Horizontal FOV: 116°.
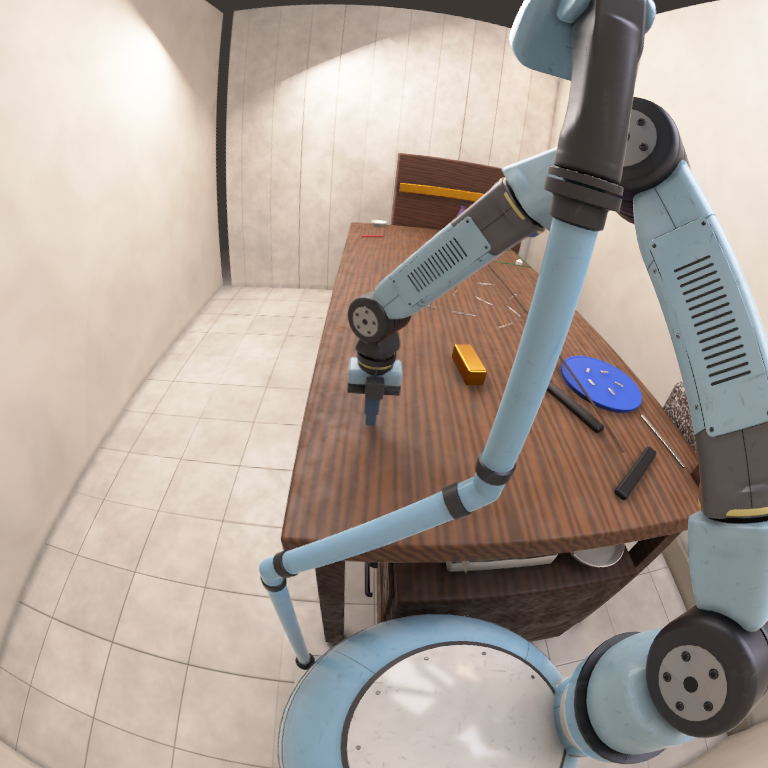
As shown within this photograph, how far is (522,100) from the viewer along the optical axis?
7.592ft

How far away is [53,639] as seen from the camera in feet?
2.502

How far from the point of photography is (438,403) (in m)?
0.842

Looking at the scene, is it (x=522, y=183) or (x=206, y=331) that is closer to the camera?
(x=522, y=183)

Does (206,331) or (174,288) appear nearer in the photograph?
(174,288)

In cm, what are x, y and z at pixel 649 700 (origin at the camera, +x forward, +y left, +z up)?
(21.5, -26.1, -31.2)

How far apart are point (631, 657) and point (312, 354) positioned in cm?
229.9

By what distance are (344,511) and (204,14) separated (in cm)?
322.4

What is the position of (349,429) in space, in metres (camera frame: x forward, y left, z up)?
(0.748, 0.068, -0.090)

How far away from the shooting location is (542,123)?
241.8cm

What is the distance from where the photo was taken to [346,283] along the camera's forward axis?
54.49 inches

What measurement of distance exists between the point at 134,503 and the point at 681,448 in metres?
1.956

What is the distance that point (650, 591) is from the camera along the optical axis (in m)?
1.162

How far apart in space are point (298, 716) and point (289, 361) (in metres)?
2.062

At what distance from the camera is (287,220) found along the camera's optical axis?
9.542ft

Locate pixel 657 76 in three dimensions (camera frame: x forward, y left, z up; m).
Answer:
(1.173, -1.461, 1.642)

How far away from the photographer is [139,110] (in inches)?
54.45

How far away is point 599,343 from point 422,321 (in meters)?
0.649

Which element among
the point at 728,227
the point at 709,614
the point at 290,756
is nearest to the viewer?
the point at 709,614

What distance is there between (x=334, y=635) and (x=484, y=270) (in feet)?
5.288

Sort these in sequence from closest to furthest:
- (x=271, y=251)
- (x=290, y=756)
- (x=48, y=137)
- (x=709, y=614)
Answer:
(x=709, y=614)
(x=290, y=756)
(x=48, y=137)
(x=271, y=251)

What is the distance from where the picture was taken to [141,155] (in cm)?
155.0

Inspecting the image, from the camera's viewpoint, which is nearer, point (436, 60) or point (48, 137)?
point (48, 137)
